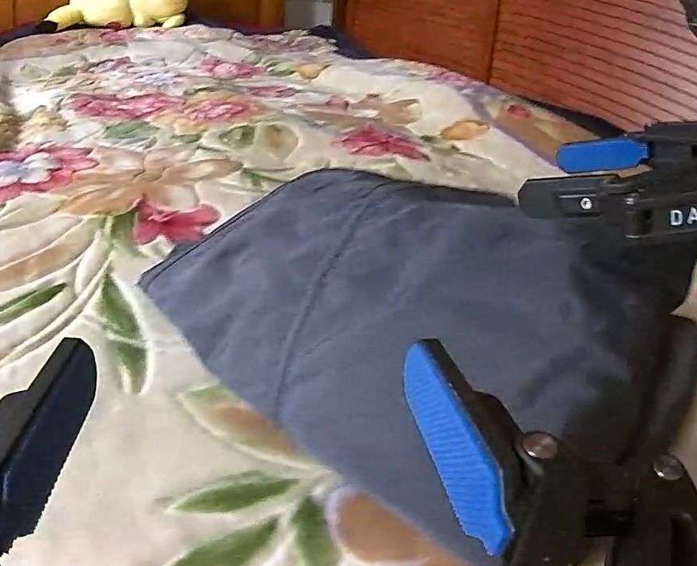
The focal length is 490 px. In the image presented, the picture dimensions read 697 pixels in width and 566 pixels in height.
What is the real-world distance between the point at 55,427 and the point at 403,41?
145.2 centimetres

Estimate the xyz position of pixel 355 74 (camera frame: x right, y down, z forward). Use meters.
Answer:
(0.025, -0.442, 0.992)

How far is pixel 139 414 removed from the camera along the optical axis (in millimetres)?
266

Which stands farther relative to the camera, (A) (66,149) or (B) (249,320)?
(A) (66,149)

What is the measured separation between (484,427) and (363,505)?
7.16 inches

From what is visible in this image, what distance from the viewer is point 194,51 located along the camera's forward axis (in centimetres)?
112.2

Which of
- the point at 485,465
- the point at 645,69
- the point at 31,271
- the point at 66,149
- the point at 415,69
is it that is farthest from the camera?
the point at 415,69

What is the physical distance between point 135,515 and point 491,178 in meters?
0.595

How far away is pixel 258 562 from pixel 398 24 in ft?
4.704

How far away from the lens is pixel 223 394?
0.293 metres

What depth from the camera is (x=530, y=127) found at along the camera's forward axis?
2.457 ft

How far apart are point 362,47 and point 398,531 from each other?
5.004ft

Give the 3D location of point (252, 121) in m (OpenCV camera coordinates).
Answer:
(-0.146, -0.251, 0.728)

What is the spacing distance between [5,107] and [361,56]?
96.4 cm

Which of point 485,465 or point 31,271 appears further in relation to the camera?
point 31,271

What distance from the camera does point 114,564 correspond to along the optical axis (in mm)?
189

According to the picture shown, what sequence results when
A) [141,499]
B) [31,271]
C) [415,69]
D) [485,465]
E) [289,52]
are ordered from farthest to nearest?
[289,52]
[415,69]
[31,271]
[141,499]
[485,465]

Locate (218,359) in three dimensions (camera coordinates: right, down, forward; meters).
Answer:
(-0.082, 0.050, 0.305)

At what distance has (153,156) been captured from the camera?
0.577 meters

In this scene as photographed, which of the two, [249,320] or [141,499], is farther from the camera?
[249,320]

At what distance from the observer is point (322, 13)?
1.824 meters

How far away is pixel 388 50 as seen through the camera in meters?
1.386

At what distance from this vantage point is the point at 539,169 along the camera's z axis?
676 millimetres
